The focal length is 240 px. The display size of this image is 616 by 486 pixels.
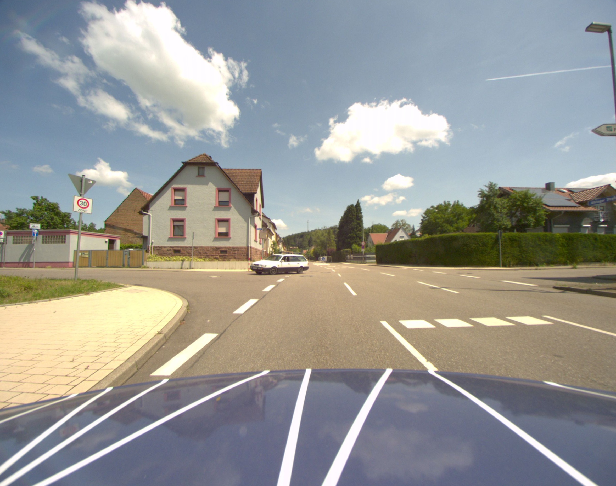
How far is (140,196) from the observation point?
31620 mm

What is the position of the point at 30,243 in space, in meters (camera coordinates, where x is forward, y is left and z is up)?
(20.99, 24.32, -0.09)

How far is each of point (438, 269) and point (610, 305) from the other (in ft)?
51.9

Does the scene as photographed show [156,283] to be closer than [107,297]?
No

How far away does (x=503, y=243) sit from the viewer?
20460mm

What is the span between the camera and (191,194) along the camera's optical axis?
21613 millimetres

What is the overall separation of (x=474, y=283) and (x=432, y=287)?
265 cm

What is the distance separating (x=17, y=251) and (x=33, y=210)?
23942 millimetres

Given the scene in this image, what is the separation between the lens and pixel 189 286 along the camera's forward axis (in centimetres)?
1059

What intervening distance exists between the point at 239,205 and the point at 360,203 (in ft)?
133

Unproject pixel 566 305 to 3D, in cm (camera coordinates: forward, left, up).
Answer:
(697, -766, -185)

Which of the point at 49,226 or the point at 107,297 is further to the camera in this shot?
the point at 49,226

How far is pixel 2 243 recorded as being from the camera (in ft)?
67.5

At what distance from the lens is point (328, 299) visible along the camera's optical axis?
852 centimetres

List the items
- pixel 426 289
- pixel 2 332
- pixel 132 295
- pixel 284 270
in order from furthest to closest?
pixel 284 270 > pixel 426 289 > pixel 132 295 > pixel 2 332

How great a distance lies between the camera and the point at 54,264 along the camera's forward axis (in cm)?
2058

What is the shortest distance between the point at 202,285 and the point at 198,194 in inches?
525

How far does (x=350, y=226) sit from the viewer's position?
56.0 meters

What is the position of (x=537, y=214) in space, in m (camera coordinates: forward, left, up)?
(21.58, -20.73, 2.57)

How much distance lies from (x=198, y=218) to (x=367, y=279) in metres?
15.8

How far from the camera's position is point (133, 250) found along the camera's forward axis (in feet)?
79.3

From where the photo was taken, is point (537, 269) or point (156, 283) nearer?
point (156, 283)

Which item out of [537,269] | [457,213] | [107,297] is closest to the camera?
[107,297]
